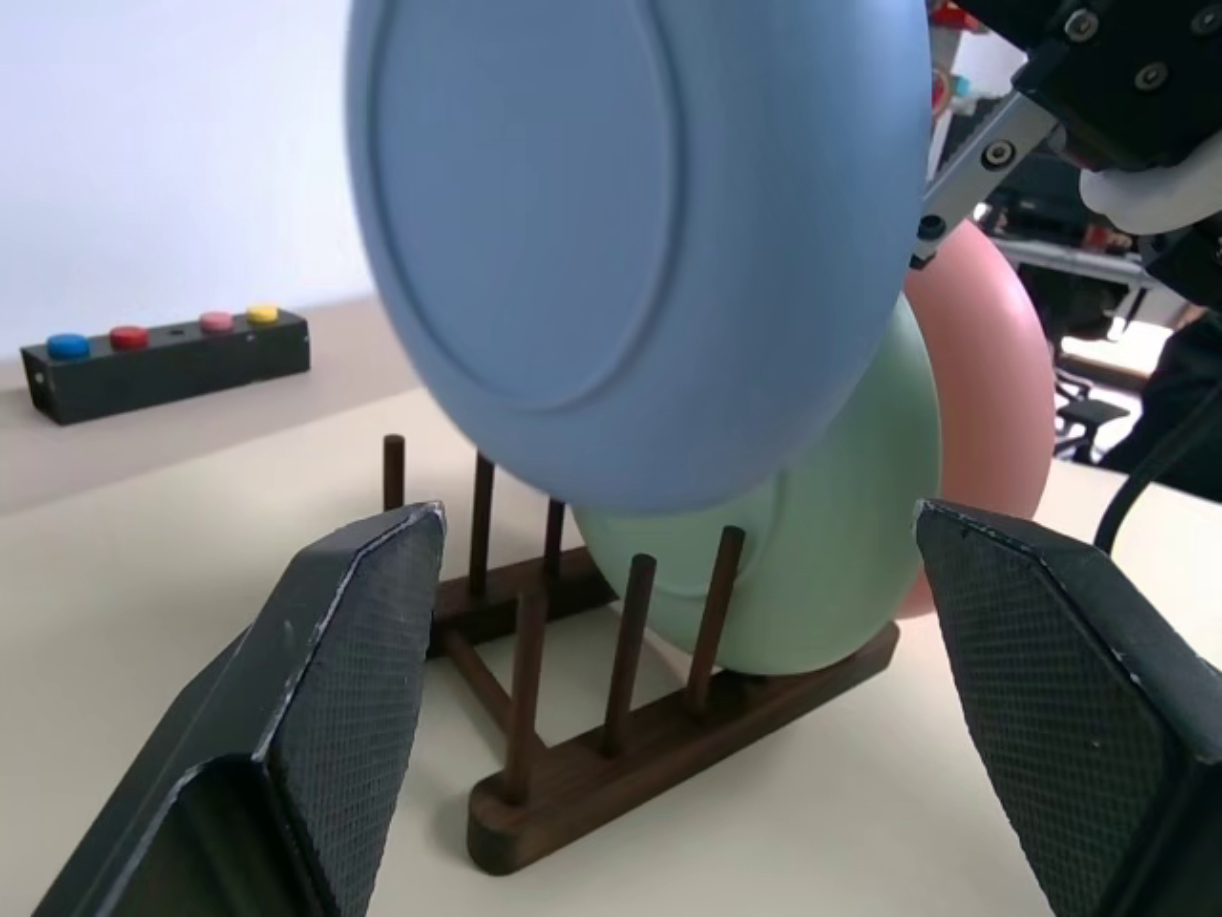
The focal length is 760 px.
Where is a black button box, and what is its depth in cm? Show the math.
Position in the image: (163, 356)
Edge pixels: (161, 324), (177, 399)
Span in the image = sqrt((177 - 161)^2 + (399 - 324)^2) = 77 px
Physical span ≈ 5.3 cm
Distance from the camera = focal length * physical span / span in the image = 760 * 5.3 / 77 = 52.3 cm
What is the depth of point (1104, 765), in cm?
6.4
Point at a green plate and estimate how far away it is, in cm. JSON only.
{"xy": [812, 545], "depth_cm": 25.2}
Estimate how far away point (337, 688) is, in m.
0.068
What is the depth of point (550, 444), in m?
0.215
